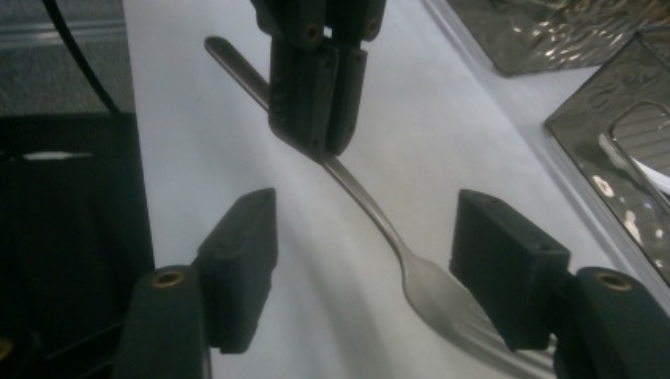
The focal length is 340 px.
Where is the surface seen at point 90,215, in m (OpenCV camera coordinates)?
(-0.157, 0.017, 0.219)

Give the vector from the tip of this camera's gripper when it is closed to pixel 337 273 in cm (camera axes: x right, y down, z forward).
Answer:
(-0.7, 3.5, 5.7)

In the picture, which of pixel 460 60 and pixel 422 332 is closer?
pixel 422 332

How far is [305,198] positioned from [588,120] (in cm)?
18.8

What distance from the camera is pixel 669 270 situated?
0.646 feet

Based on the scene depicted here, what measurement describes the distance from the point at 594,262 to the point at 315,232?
16.6 cm

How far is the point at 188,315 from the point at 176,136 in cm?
15.5

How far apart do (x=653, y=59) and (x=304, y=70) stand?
0.195 metres

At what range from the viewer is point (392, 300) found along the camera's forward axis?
0.168 metres

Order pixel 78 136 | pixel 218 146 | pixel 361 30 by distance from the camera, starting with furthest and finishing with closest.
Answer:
1. pixel 78 136
2. pixel 218 146
3. pixel 361 30

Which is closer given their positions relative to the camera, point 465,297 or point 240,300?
point 240,300

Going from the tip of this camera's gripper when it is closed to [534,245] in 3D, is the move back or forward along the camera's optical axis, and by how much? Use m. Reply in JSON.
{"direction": "back", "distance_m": 0.041}

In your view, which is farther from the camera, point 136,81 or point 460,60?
point 460,60

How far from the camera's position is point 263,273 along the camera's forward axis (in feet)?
0.284

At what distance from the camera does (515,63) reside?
0.262 meters

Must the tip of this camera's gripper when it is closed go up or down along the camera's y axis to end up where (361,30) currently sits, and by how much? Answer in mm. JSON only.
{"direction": "up", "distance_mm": 61}

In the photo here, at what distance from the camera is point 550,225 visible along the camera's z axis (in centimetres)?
20.8

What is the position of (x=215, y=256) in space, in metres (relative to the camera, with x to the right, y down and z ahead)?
(-0.024, 0.013, 0.069)

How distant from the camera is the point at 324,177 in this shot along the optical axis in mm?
195

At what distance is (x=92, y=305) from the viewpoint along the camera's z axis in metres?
0.193

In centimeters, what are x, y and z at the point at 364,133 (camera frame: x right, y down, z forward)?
(1.9, -3.5, 21.6)

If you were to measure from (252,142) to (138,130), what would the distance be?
0.204ft

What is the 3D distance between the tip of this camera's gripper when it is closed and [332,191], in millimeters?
80

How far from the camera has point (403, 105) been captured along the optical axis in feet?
0.773

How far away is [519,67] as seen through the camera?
26.6 cm

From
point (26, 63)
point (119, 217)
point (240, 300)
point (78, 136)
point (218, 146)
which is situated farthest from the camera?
point (26, 63)

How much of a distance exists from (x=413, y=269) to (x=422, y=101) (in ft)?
0.402
